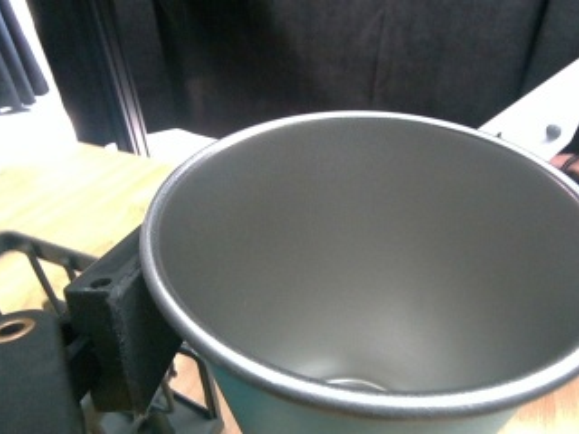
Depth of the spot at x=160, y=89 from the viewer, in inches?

Looks like 54.2 in.

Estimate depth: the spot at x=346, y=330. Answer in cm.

Roughly 13.2 cm.

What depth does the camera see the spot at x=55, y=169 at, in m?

Maybe 0.432 m.

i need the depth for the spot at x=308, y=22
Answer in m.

Roughly 1.056 m.

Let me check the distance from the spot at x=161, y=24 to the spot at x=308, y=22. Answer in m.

About 0.515 m.

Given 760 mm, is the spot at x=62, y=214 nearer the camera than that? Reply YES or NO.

YES.

